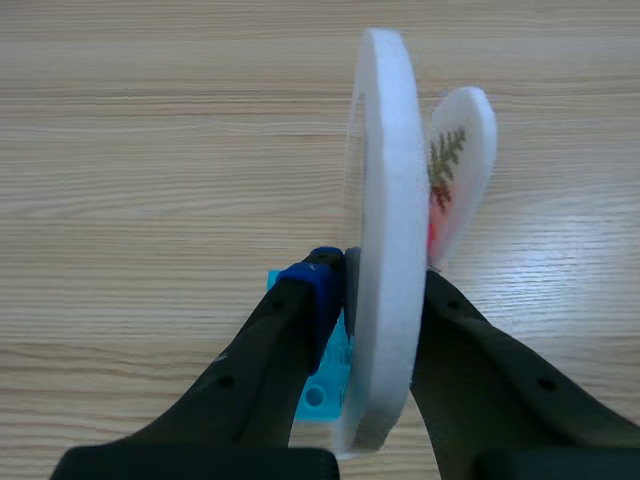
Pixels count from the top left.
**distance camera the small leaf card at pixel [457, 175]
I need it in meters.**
0.149

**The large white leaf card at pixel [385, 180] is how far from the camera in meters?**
0.083

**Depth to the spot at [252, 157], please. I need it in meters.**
0.249

